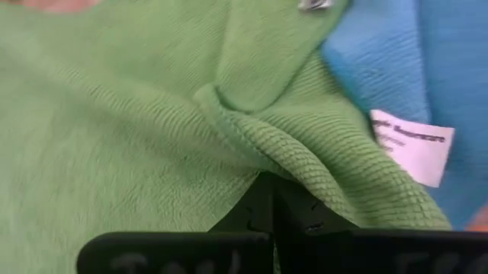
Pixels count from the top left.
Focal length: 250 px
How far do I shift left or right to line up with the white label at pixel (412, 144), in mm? right by 54 mm
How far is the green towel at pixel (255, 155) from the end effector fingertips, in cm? roughly 1.7 cm
